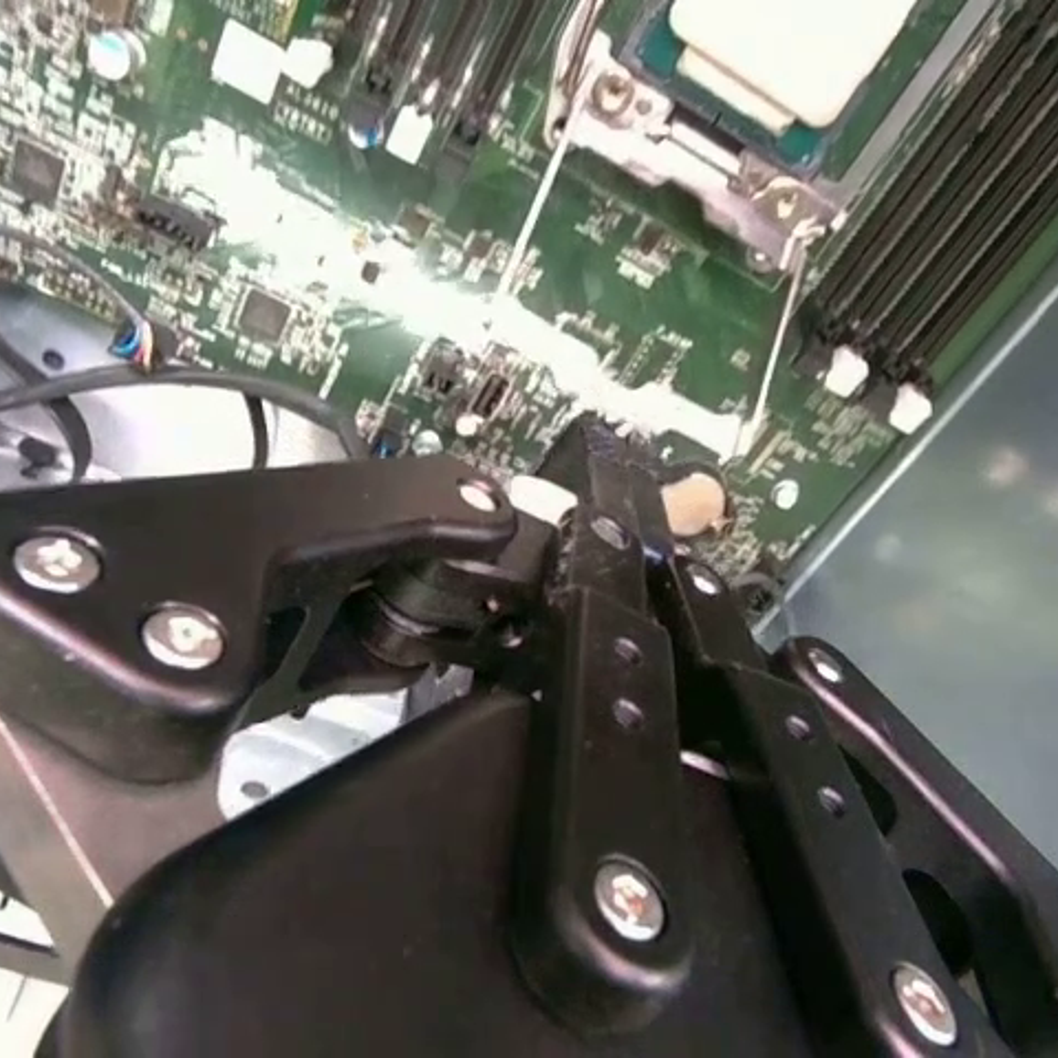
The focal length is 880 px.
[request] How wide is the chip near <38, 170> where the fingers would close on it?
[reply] About 0.012 m across.
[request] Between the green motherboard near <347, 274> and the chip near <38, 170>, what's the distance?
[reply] Around 0.073 m, point to point.
